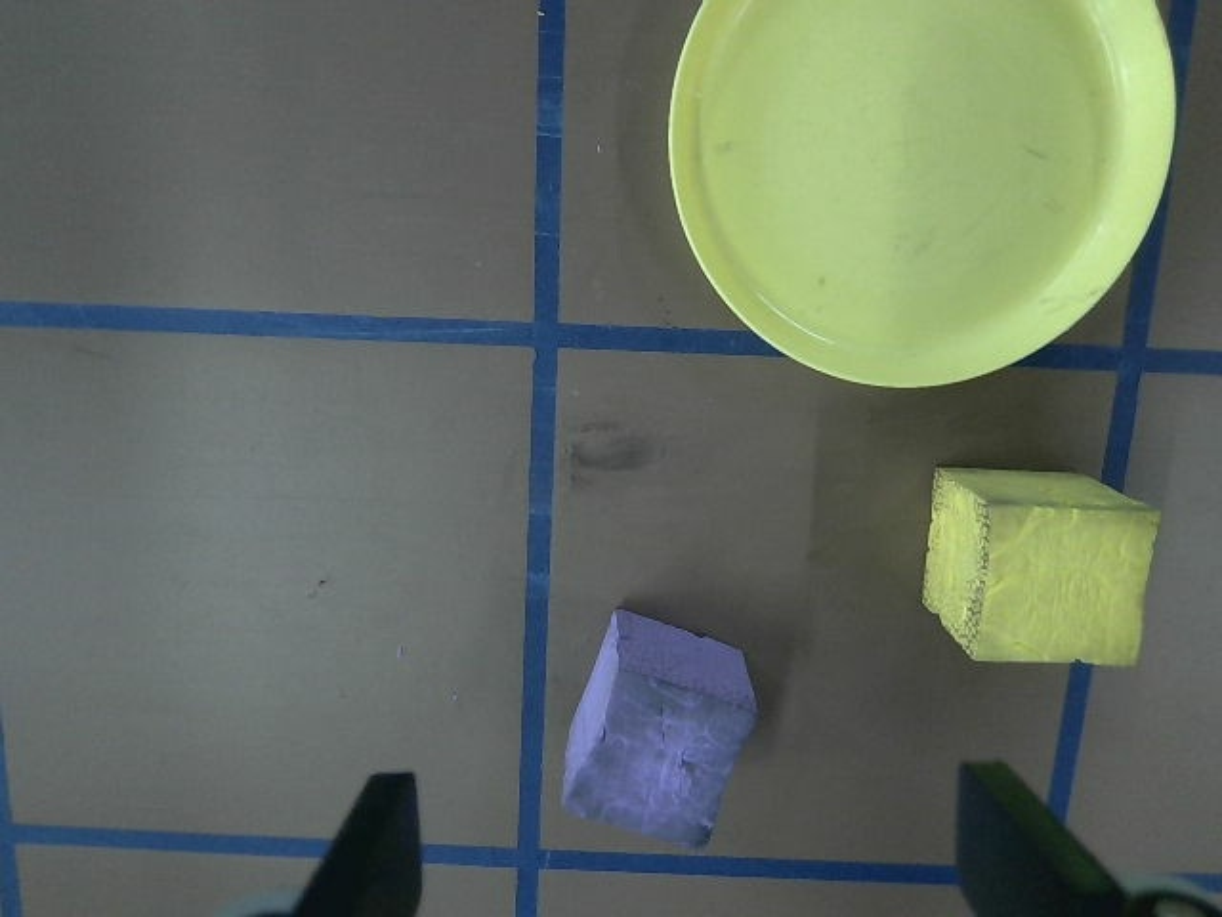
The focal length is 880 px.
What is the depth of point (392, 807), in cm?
13.1
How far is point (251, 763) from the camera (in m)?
0.398
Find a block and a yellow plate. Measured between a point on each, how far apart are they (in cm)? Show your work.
Block: at (663, 717), depth: about 32.9 cm
Yellow plate: at (919, 182), depth: about 34.2 cm
Gap across the image: about 22.7 cm
Depth gap = 34.2 - 32.9 = 1.3 cm
Total distance = sqrt(gap across the image^2 + depth gap^2) = sqrt(22.7^2 + 1.3^2) = 22.7 cm
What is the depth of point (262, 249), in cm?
35.2
